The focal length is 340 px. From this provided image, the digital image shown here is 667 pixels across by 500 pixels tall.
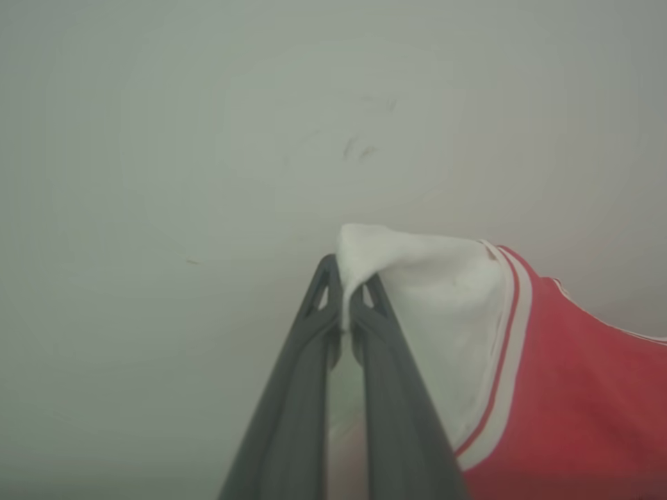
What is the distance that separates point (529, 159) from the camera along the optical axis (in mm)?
227

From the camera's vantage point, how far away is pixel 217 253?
25.3cm

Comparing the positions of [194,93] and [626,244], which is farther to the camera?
[626,244]

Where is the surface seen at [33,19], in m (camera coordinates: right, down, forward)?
(-0.173, -0.132, 0.193)

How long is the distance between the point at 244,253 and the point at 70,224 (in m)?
0.119

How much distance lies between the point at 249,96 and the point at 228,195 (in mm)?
66

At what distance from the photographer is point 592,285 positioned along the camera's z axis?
0.884ft

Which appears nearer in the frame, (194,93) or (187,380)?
(194,93)

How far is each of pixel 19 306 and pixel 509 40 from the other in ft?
1.314

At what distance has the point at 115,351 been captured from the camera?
0.948ft

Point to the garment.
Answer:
[614,389]

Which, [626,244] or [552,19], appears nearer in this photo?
[552,19]

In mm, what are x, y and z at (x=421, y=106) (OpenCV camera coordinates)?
(57, -93, 213)

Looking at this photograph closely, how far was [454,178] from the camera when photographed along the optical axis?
0.232 metres

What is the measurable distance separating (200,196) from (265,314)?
103 millimetres

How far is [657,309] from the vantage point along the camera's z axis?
0.923ft

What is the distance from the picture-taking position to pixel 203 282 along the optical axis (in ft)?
0.863

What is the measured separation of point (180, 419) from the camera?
32.3 centimetres
